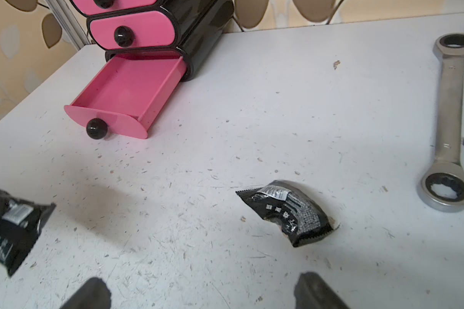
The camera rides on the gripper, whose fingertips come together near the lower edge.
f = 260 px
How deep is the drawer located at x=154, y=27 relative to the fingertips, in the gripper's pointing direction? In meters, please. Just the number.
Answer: 0.360
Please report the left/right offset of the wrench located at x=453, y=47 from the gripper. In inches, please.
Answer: right 12.0
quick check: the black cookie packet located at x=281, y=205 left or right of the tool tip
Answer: right
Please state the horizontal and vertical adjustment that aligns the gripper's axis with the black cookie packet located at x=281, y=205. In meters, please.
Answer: right 0.073; down 0.056
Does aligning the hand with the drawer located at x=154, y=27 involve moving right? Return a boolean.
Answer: false
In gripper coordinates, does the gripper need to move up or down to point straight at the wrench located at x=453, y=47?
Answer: up
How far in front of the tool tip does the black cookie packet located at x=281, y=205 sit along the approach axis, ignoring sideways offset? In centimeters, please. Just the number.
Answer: 11.8
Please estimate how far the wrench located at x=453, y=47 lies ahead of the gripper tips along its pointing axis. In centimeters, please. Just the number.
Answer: 26.4
